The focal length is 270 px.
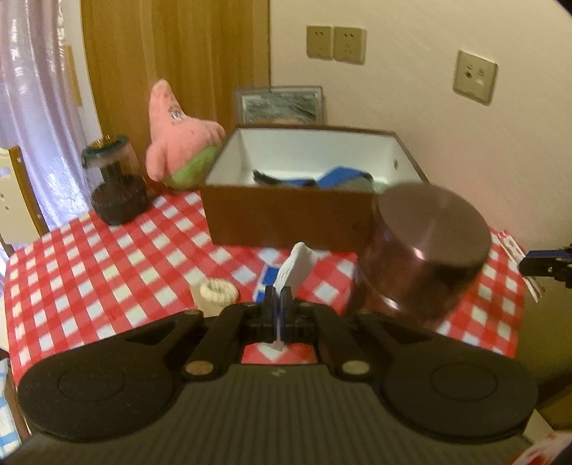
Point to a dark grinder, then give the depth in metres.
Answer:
(114, 186), 0.448 metres

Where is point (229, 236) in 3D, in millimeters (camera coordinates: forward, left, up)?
(414, 75, -14)

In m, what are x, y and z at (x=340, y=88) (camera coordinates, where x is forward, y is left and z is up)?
(0.587, -0.154, 0.341)

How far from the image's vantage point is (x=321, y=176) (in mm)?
587

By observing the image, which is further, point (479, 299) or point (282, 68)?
point (282, 68)

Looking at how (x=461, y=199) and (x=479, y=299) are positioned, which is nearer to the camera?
(x=461, y=199)

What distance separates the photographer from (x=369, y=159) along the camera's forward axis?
1.816 feet

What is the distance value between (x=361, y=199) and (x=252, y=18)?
601 mm

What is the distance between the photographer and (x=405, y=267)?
0.545 ft

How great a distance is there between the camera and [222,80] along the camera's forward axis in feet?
2.017

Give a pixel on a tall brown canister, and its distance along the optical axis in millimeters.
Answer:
[422, 250], 155 millimeters

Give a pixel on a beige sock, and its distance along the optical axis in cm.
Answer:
(206, 304), 32.9 cm

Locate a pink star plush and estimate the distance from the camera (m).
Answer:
[175,136], 0.481 m

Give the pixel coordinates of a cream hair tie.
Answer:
[218, 292]

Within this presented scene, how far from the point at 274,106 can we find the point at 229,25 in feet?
0.858

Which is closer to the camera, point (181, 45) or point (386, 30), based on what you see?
point (386, 30)

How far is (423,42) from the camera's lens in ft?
1.247

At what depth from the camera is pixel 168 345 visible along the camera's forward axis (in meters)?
0.068

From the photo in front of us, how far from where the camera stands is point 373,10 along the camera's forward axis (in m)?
0.409

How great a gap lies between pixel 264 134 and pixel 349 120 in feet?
0.760

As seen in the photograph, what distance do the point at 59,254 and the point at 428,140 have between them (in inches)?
31.75

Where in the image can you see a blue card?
[261, 284]

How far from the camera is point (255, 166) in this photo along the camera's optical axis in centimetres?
59.9
